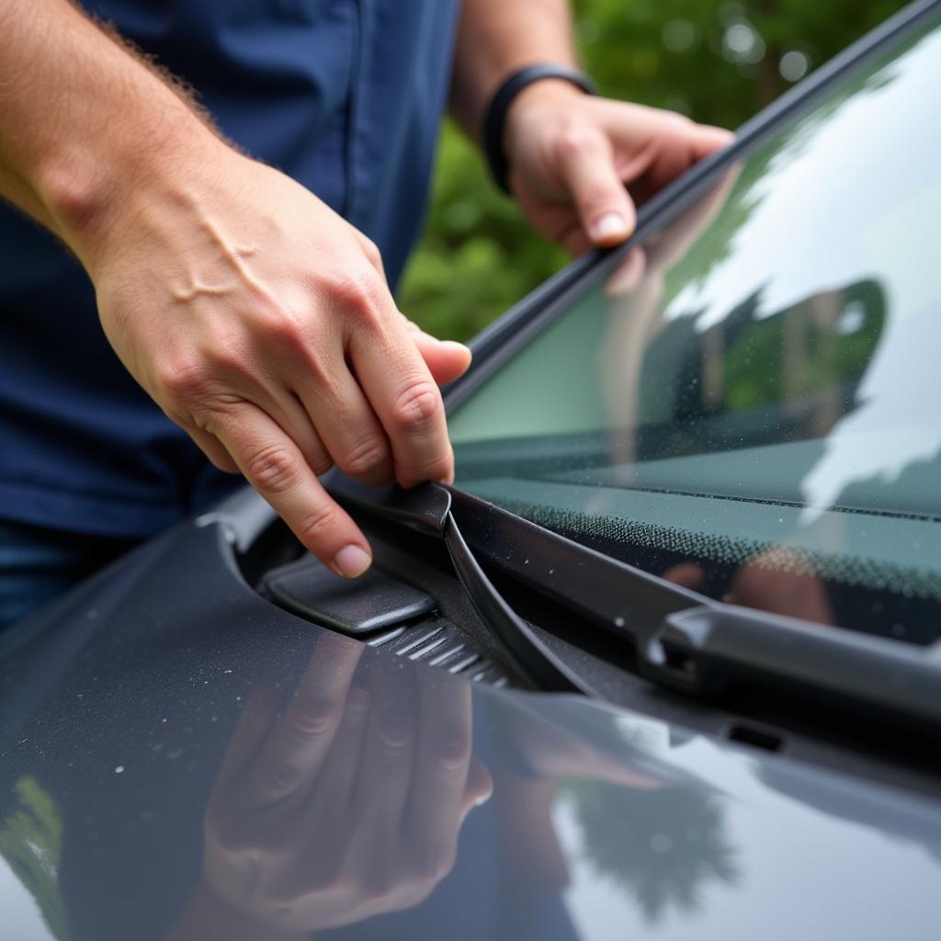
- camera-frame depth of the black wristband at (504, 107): 83.9 centimeters.
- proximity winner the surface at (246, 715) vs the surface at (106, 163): The surface at (246, 715).
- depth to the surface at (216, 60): 65.3 centimeters.
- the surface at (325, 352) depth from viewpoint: 47.8 centimeters.
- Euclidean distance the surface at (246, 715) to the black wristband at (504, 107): 50.6 centimeters.
